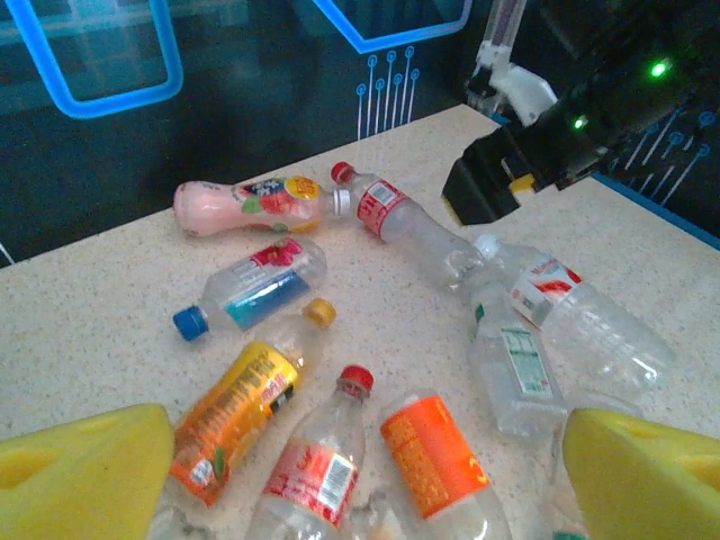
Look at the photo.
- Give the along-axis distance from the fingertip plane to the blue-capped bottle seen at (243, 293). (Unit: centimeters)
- 30.0 cm
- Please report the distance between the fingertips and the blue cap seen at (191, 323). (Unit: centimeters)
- 35.9 cm
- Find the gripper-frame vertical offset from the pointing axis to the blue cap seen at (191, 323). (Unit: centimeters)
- 16.1 cm down
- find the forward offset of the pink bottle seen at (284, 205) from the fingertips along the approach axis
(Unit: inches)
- 16.6 in
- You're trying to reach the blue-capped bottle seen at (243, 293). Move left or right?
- Left
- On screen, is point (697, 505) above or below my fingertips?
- Below
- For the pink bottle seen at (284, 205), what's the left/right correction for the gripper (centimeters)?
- 9.8 cm left
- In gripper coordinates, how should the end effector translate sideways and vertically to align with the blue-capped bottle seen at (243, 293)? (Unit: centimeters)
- 12.0 cm left and 14.2 cm down
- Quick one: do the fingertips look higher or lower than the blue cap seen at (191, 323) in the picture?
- Lower
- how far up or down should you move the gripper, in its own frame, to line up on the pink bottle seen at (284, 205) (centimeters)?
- 9.4 cm down
